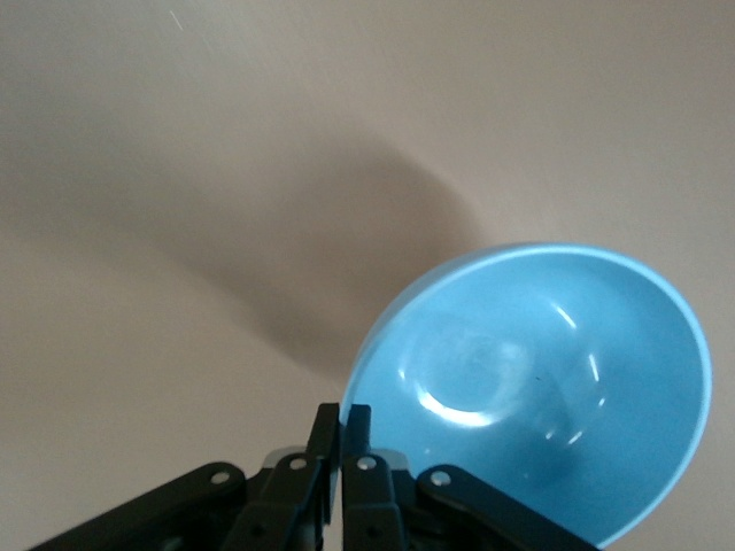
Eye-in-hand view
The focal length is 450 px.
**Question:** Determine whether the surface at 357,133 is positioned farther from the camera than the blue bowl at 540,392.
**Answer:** yes

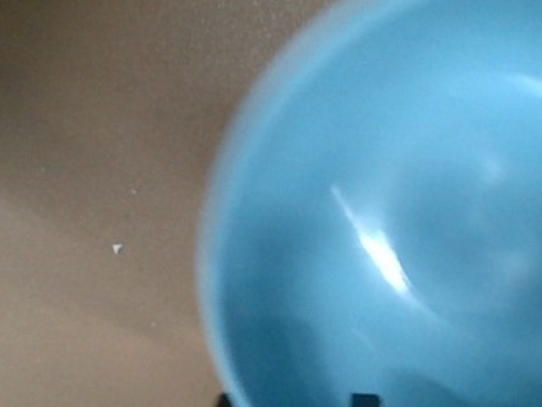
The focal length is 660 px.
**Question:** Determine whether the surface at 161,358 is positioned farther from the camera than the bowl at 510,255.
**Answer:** yes

